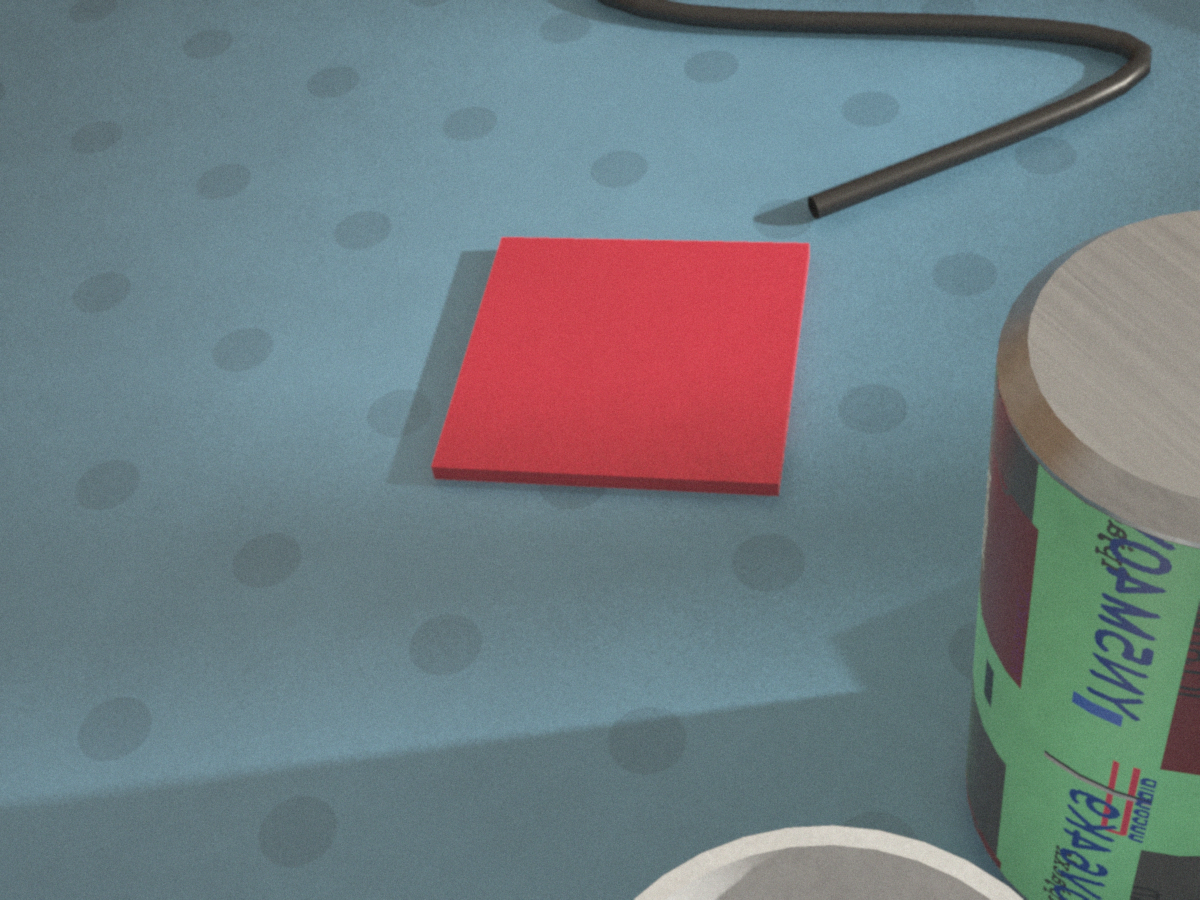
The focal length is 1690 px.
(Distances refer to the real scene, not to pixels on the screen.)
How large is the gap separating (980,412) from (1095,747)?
0.476ft

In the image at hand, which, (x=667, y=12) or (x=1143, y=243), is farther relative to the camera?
(x=667, y=12)

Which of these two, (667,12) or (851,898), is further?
(667,12)

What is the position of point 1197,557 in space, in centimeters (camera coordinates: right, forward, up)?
(7.7, 21.9, -1.4)

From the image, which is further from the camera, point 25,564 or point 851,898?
point 25,564

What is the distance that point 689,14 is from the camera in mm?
508

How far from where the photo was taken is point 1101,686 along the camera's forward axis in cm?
24.9

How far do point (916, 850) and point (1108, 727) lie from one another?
4.2cm

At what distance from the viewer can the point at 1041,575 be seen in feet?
0.802

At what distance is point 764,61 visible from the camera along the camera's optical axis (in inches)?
19.54

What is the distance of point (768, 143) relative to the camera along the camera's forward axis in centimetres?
47.0

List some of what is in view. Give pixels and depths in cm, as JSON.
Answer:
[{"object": "tile", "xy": [630, 366], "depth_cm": 41.2}]

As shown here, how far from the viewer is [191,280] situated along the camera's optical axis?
461mm

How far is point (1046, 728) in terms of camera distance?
0.267 metres

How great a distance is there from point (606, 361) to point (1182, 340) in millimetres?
196

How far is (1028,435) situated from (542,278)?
8.75 inches

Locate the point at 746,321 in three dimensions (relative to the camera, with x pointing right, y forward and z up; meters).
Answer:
(0.036, 0.418, 0.032)

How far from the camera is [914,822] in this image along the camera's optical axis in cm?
32.6
